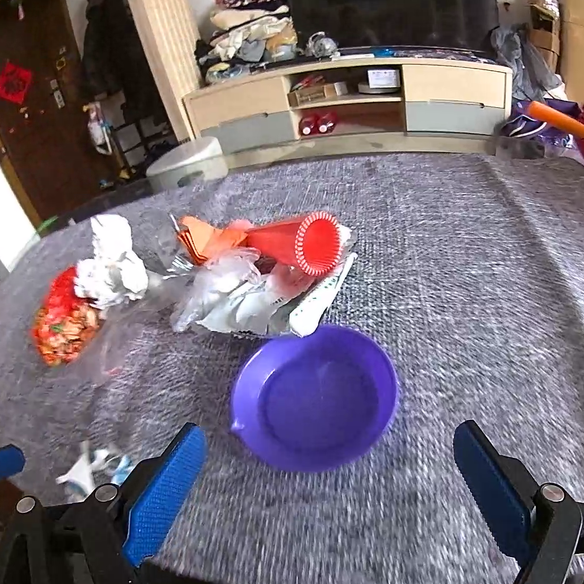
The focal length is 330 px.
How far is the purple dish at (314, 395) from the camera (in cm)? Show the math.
Actual span ≈ 7.9 cm
Opposite edges: (231, 422), (397, 379)
Span in the image = sqrt((397 - 231)^2 + (422 - 379)^2) = 171 px
Depth = focal length * actual span / span in the image = 330 * 7.9 / 171 = 15.2 cm
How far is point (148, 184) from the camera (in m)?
0.46
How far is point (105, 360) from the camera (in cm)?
19.9
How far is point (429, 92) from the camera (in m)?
1.03
